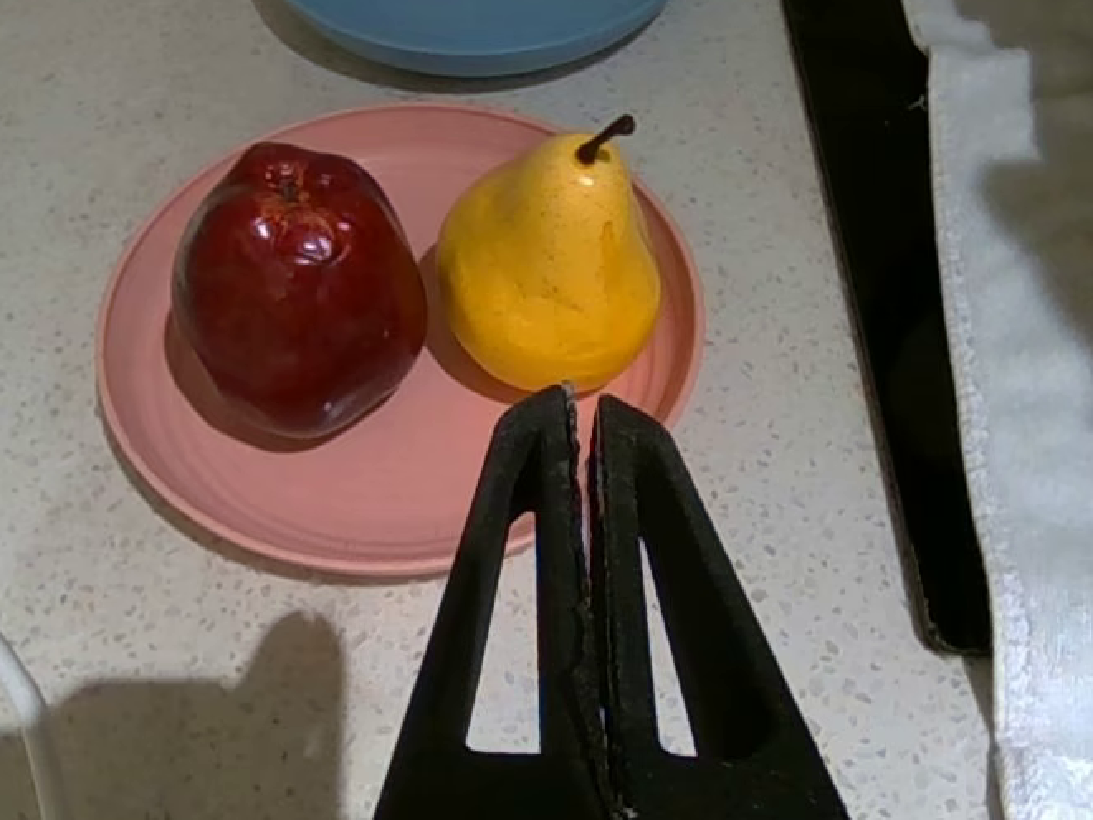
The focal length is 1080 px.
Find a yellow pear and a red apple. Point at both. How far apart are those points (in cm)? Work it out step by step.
Yellow pear: pixel (546, 255), depth ≈ 31.1 cm
Red apple: pixel (296, 268), depth ≈ 29.6 cm
Difference in the image plane ≈ 7.0 cm
Depth difference = 31.1 - 29.6 = 1.5 cm
Straight-line distance = √(difference in the image plane² + depth difference²) = √(7.0² + 1.5²) = 7.2 cm
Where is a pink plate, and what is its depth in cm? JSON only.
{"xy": [348, 503], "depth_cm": 34.4}
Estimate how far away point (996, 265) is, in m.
0.387
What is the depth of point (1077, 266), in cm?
38.5
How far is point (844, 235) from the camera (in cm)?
40.4
